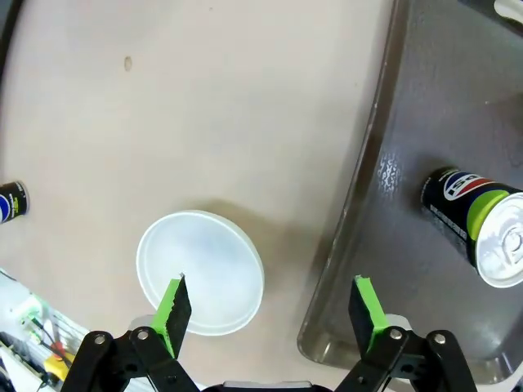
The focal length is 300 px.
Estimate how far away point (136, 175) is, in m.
0.28
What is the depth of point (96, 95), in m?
0.27
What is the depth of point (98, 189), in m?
0.29
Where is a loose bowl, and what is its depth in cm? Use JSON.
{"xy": [200, 273], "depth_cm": 28.4}
